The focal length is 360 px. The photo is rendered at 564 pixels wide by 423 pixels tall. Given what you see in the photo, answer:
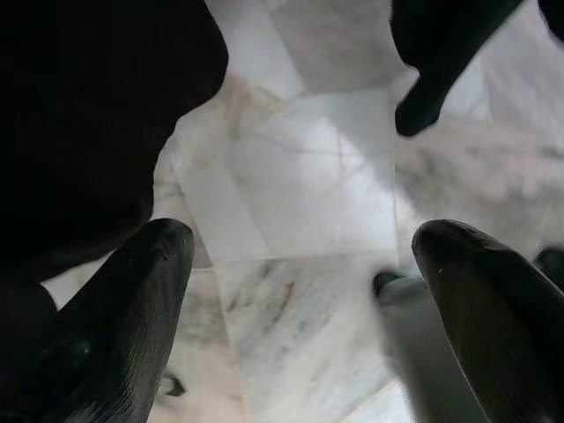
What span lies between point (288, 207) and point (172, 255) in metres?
0.587

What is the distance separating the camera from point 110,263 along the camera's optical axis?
7.3cm

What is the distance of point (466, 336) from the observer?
75mm

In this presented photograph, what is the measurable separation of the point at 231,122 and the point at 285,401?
531 mm

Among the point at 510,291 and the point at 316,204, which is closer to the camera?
the point at 510,291

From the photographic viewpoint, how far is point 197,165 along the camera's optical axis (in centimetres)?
70.5

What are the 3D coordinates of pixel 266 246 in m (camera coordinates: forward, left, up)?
(0.665, 0.034, -0.063)

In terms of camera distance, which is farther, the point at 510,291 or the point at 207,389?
the point at 207,389

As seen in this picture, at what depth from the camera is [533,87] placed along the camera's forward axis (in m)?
0.634

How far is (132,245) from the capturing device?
79mm

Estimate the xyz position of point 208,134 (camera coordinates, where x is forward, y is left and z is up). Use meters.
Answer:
(0.709, 0.151, 0.153)

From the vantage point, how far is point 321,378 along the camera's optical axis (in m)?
0.641

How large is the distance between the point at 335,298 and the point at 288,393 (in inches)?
7.61

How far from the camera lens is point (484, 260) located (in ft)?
0.237

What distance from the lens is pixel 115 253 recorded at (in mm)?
77

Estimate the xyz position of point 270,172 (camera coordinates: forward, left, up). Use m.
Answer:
(0.680, 0.026, 0.075)

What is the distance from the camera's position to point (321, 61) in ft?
2.263

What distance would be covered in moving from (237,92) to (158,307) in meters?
0.691

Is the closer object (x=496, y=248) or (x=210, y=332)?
(x=496, y=248)

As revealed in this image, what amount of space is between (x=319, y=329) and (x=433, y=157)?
369 mm

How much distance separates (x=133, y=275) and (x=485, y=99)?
2.388ft
